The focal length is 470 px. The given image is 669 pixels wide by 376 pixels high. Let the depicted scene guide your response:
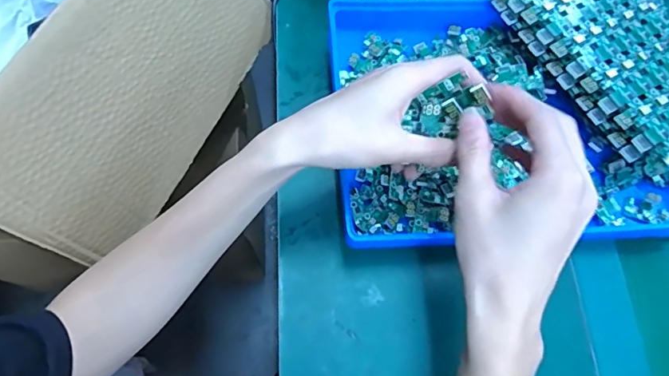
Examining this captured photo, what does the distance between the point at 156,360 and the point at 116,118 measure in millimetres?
836

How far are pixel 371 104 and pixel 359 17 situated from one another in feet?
0.622

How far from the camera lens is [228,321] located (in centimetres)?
108.2

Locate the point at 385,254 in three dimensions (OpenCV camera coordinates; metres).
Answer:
(0.043, 0.058, 0.416)

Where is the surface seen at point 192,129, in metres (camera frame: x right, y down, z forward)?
(-0.144, -0.059, 0.468)

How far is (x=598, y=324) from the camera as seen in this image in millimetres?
411

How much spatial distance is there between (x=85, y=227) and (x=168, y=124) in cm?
12.2

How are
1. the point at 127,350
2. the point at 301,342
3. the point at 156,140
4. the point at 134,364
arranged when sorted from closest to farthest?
the point at 127,350, the point at 301,342, the point at 156,140, the point at 134,364

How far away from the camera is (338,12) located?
449 millimetres

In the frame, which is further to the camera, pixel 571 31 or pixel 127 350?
pixel 571 31

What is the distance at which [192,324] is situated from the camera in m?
1.084

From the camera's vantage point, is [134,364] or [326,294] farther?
[134,364]

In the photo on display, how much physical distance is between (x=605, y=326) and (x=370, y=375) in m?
0.201

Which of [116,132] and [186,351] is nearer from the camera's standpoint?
[116,132]

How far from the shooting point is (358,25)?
46.5 cm

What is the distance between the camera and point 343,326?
0.396m

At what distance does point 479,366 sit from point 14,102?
1.187 feet

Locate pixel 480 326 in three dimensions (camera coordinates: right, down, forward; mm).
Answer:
(79, 76, 267)

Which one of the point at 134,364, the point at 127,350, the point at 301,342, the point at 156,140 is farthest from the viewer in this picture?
the point at 134,364

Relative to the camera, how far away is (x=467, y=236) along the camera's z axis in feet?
0.904

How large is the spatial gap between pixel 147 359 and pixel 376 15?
0.945 m

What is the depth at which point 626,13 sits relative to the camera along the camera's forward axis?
435 mm

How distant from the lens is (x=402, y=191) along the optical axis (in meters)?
0.400
